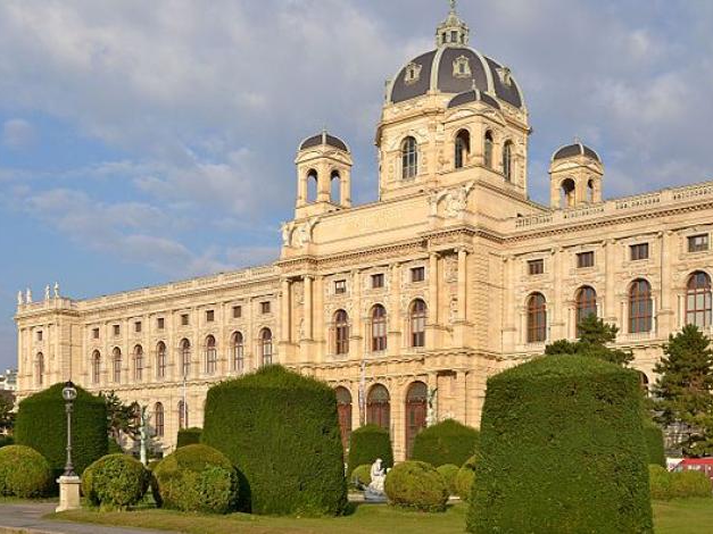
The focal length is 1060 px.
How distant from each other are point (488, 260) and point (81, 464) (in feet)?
122

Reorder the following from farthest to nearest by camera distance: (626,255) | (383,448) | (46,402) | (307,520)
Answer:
(626,255), (383,448), (46,402), (307,520)

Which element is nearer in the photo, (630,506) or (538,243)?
(630,506)

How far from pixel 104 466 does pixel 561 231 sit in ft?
148

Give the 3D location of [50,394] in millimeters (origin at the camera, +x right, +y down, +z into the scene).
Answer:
(-12242, 5120, 42404)

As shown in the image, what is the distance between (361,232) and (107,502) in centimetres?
4955

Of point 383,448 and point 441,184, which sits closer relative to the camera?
point 383,448

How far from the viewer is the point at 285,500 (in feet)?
98.3

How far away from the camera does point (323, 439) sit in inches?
1221

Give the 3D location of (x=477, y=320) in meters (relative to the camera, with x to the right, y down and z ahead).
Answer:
(7.94, 3.56, 70.35)

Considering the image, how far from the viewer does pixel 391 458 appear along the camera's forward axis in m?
55.0

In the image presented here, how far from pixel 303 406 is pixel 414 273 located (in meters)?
44.9

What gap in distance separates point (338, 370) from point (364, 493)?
37374 millimetres

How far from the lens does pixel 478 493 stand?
2379cm

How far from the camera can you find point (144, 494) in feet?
105

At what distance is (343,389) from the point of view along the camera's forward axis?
79.0m

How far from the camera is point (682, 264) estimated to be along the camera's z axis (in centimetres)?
6381

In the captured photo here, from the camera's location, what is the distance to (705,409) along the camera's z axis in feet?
180

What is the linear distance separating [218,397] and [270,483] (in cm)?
310

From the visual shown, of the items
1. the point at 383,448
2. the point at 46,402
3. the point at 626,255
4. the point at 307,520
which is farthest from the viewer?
the point at 626,255

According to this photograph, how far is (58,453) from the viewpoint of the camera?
1637 inches

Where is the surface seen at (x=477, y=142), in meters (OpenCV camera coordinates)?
(8.34, -8.62, 73.86)

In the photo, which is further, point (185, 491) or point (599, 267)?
point (599, 267)
